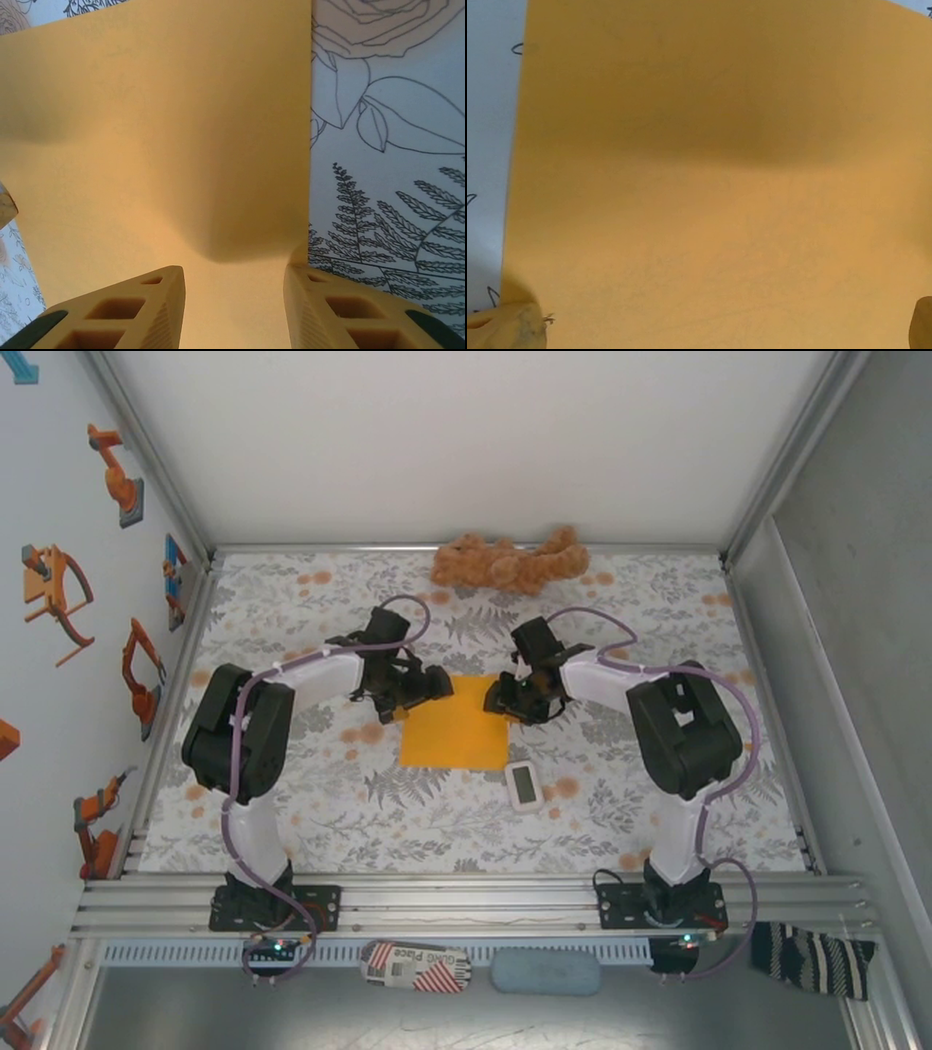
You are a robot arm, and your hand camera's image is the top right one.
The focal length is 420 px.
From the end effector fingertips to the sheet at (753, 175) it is 0.037 meters.
